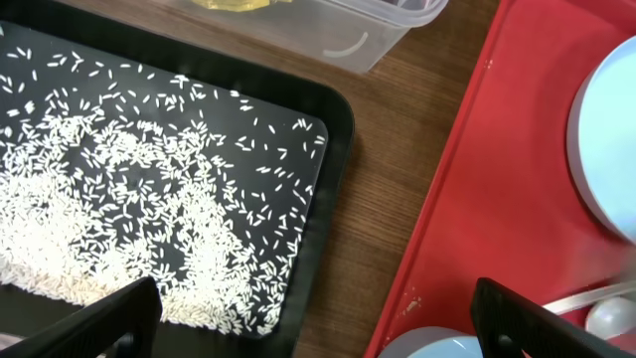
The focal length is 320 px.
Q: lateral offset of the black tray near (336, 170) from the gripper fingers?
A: Right: 0.012 m.
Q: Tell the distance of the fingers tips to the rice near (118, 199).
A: About 0.183 m.
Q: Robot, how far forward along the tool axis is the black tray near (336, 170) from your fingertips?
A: About 0.121 m.
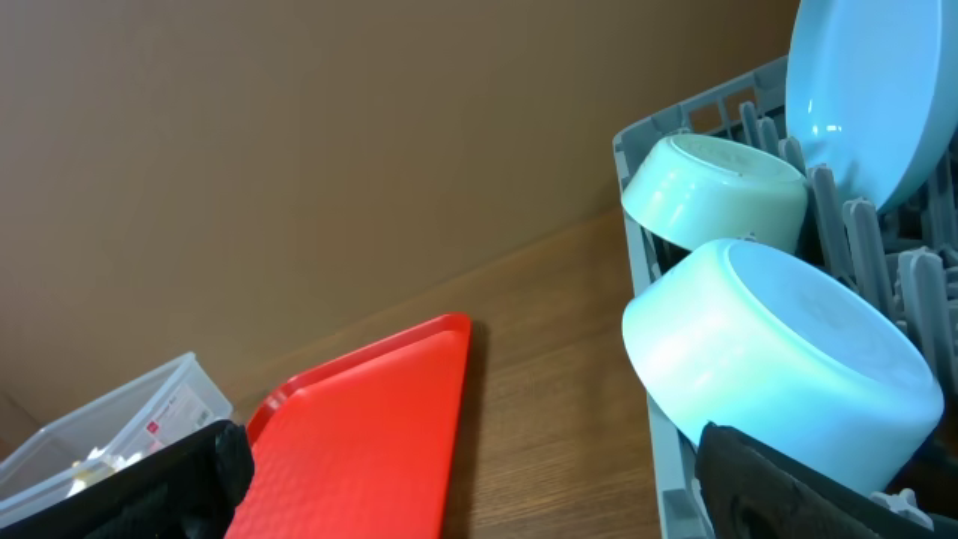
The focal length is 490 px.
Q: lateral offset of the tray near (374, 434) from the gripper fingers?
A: Left: 0.093 m.
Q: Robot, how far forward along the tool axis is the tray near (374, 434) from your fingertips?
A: About 0.270 m.
